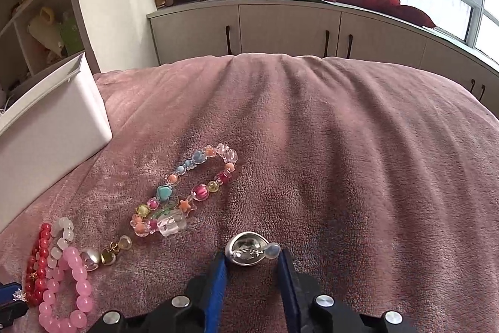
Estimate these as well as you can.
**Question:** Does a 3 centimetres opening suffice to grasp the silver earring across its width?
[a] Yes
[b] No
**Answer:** a

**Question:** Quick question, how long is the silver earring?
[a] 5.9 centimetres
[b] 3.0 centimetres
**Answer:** b

